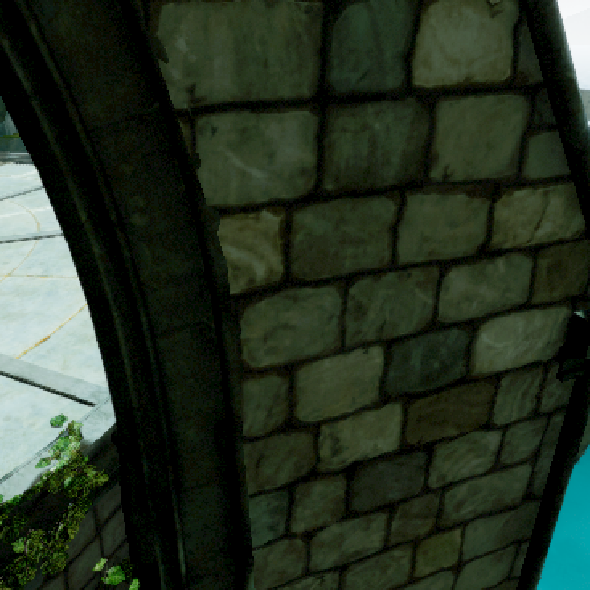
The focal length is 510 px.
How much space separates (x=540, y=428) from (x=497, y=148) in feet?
4.88

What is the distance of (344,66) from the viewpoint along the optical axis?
1.49 meters

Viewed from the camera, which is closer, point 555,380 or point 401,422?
point 401,422

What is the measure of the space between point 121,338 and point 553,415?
2.12 metres

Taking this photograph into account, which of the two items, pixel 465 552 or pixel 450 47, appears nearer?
pixel 450 47

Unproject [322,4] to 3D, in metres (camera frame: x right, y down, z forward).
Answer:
(0.07, -0.82, 1.39)

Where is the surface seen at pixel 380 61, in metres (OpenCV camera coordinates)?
(0.25, -0.71, 1.53)

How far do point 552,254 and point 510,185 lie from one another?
42cm

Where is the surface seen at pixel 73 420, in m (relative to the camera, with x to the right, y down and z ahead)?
(-1.72, 0.95, 3.86)

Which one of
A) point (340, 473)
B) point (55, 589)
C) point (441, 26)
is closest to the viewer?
point (441, 26)

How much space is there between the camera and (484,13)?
162 cm

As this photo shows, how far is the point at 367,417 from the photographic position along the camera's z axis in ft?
7.19

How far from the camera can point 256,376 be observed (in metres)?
1.85

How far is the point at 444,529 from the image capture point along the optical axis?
2770mm

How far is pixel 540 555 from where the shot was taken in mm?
3119

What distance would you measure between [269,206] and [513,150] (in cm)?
94

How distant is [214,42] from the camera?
1.31m

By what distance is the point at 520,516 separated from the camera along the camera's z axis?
3.03 metres

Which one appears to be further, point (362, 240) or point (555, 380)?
point (555, 380)

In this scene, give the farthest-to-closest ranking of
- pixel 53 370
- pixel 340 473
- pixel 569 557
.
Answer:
1. pixel 569 557
2. pixel 53 370
3. pixel 340 473

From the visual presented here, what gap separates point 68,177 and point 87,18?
441 mm

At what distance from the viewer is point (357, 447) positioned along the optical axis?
2241 mm

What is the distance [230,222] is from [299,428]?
0.91 meters
